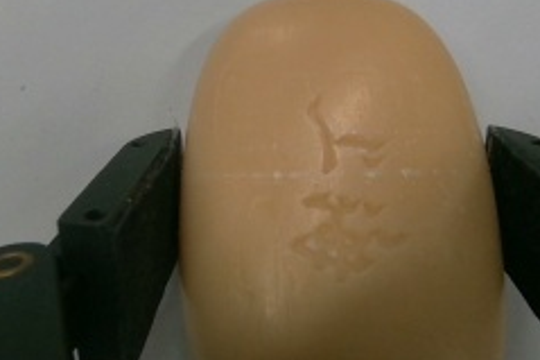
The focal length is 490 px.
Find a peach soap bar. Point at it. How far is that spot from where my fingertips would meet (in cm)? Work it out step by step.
Where the fingertips would meet: at (324, 166), depth ~ 11.4 cm
Peach soap bar: at (340, 256), depth ~ 6.9 cm
Ahead = object depth - fingertip depth = 6.9 - 11.4 = -4.5 cm
Right of the fingertips ~ -0.2 cm
Down from the fingertips ~ 1.0 cm
Distance = sqrt(ahead**2 + right**2 + down**2) = sqrt((-4.5)**2 + (-0.2)**2 + 1.0**2) = 4.6 cm
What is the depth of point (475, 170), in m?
0.078
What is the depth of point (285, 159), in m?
0.074
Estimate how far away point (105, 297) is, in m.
0.066
